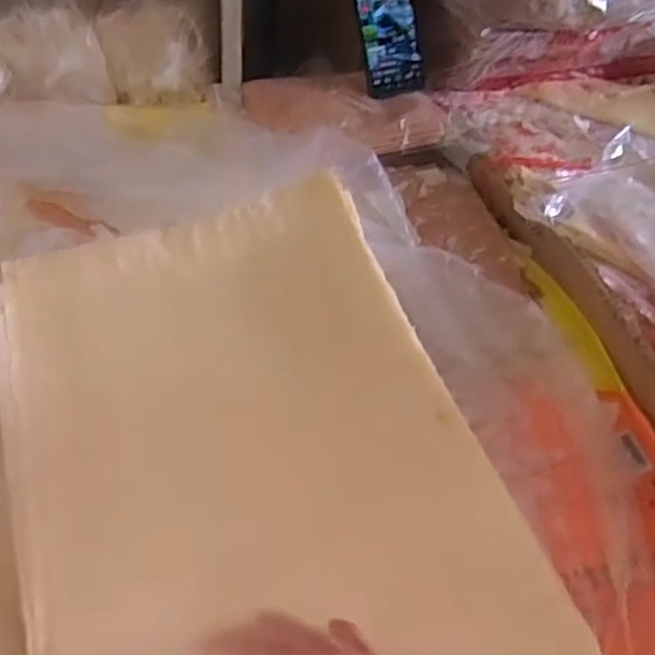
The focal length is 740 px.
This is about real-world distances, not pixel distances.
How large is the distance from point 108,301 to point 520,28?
578 mm

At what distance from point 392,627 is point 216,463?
0.585ft

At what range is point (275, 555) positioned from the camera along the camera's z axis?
0.52 meters

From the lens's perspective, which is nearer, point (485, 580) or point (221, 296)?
point (485, 580)

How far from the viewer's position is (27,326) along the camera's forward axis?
0.62 metres

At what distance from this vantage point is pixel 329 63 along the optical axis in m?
1.03

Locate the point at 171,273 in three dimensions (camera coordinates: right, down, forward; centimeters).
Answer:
(-14.2, -4.9, 66.7)

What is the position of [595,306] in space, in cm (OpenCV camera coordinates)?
(22.8, -1.8, 63.3)

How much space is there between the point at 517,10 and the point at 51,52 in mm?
549

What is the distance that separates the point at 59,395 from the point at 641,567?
457 mm

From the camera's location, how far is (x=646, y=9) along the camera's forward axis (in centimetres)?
90.4

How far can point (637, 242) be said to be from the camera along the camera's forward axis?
2.343 feet

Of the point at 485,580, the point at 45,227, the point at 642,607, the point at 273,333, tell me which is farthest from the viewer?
the point at 45,227

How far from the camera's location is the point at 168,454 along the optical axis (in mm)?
574

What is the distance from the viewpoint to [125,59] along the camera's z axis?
2.895 ft

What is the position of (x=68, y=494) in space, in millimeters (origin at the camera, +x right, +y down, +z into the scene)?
(-187, 120, 534)

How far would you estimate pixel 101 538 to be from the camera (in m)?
0.52

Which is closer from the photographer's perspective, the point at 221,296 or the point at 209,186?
the point at 221,296

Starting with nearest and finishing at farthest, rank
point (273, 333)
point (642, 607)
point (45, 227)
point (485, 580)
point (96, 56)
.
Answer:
point (485, 580) < point (642, 607) < point (273, 333) < point (45, 227) < point (96, 56)

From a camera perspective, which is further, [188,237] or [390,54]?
[390,54]

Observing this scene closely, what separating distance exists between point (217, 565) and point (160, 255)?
0.29 metres

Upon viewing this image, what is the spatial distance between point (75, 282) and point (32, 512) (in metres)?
0.21

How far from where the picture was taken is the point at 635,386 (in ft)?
1.95
